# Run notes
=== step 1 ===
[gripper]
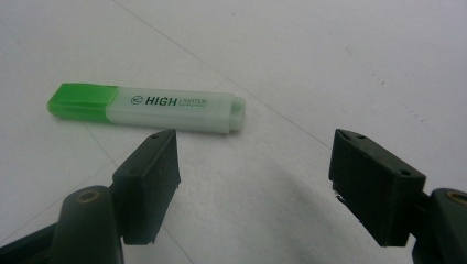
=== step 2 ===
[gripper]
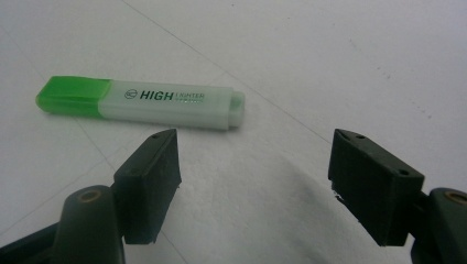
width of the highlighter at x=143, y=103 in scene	2.4 cm
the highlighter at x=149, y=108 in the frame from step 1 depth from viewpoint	14.3 cm
